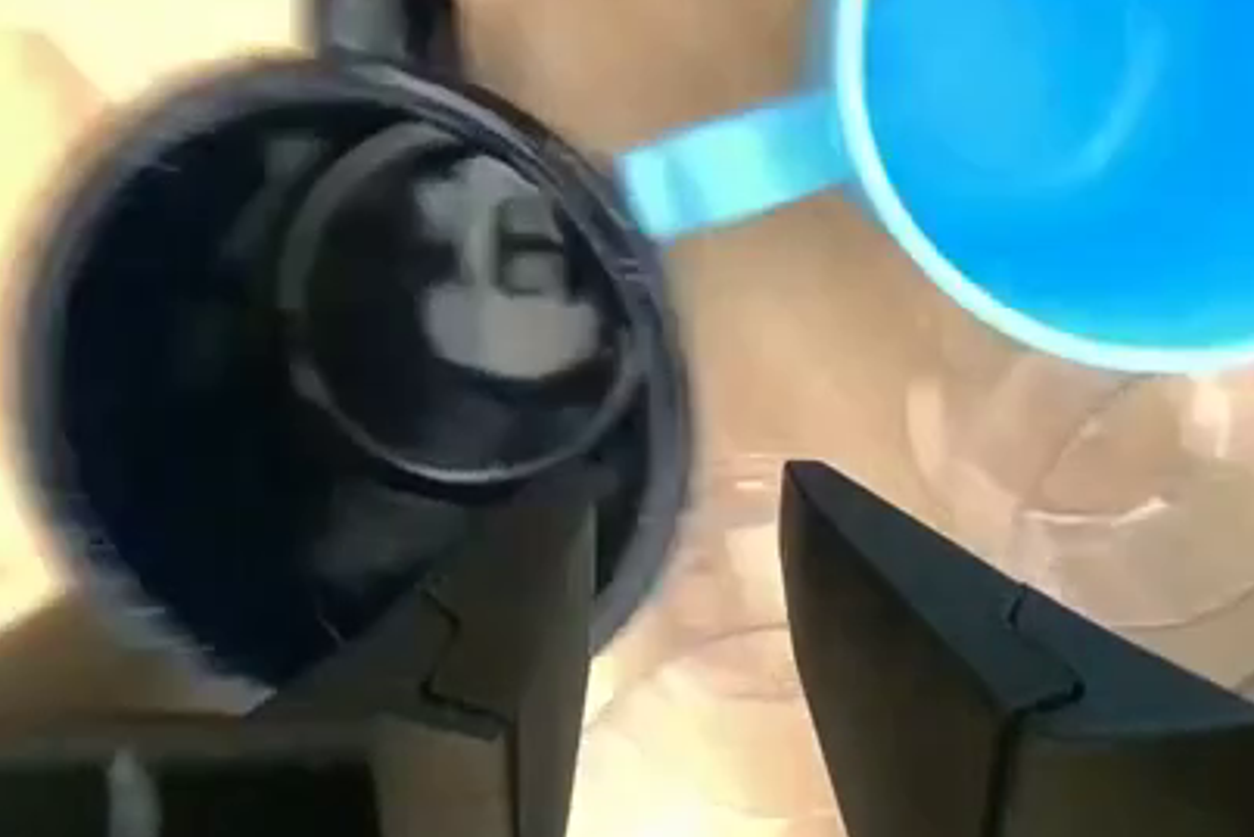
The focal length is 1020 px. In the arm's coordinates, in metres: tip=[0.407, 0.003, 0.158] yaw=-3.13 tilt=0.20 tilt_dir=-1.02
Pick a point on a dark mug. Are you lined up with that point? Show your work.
Dark mug: at (365, 353)
Where the gripper would land: (708, 430)
Gap right in the picture ≈ -0.078 m
Gap up in the picture ≈ -0.010 m, after correcting for the viewing angle (in raw pixels, the point is above the landing spot)
Picture right, in the arm's axes = (cos(yaw), sin(yaw)) = (cos(-3.13), sin(-3.13)) = (-1.000, -0.012)
Picture up, in the arm's axes = (-sin(yaw), cos(yaw)) = (0.012, -1.000)
Move = gap right × picture right + gap up × picture up = -0.078 × (-1.000, -0.012) + (-0.010) × (0.012, -1.000) = (0.078, 0.011) m
Goal = tip + move = (0.407, 0.003) + (0.078, 0.011) = (0.485, 0.014) m
Distance to move = √(0.078² + 0.011²) = 0.079 m
Lined up (within 0.02 m)? 0.079 ≥ 0.02, so no
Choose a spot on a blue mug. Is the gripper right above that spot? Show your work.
Blue mug: at (1177, 42)
Where the gripper would land: (708, 430)
Gap right in the picture ≈ 0.086 m
Gap up in the picture ≈ 0.057 m
Picture right, in the arm's axes = (cos(yaw), sin(yaw)) = (cos(-3.13), sin(-3.13)) = (-1.000, -0.012)
Picture up, in the arm's axes = (-sin(yaw), cos(yaw)) = (0.012, -1.000)
Move = gap right × picture right + gap up × picture up = 0.086 × (-1.000, -0.012) + 0.057 × (0.012, -1.000) = (-0.085, -0.058) m
Goal = tip + move = (0.407, 0.003) + (-0.085, -0.058) = (0.322, -0.055) m
Distance to move = √((-0.085)² + (-0.058)²) = 0.103 m
Lined up (within 0.02 m)? 0.103 ≥ 0.02, so no
